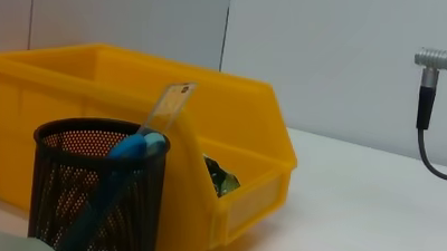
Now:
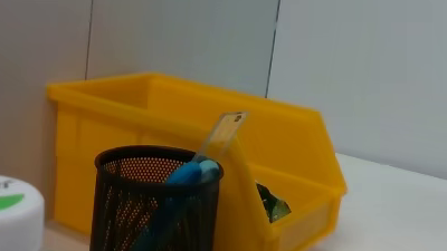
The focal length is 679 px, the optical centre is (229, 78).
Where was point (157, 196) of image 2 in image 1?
[98, 170]
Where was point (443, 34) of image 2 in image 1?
[395, 9]
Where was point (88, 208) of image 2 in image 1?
[30, 183]
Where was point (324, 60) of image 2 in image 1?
[278, 35]
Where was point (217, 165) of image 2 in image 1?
[163, 138]
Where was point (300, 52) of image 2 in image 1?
[253, 27]
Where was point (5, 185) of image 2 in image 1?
out of view
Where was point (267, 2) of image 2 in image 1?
out of view
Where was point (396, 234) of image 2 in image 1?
[345, 208]
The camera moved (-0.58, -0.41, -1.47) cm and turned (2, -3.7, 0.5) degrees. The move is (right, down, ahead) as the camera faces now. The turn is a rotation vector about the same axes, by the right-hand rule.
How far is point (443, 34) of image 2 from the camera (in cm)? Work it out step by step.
Same point in image 1: (395, 9)
Lens distortion: small
With the camera's turn undone = (395, 9) rotated by (-2, 3.7, -0.5) degrees = (441, 30)
Shift in y = 30 - 34 = -4 px, too small to triangulate
Depth ~ 86.7 cm
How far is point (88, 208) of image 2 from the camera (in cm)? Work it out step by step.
Same point in image 1: (30, 183)
Lens distortion: small
With the camera's turn undone = (30, 183) rotated by (-2, 3.7, -0.5) degrees = (77, 207)
Shift in x = 77 - 88 = -11 px
Pixels from centre = 77 - 229 = -152 px
Depth = (focal length * move right - pixels from centre * move ahead) / shift = (679 * (-0.58) - (-152) * (-1.47)) / (-11) = (-393.82 - 223.44) / (-11) = -617.26 / (-11) = 56.1 cm
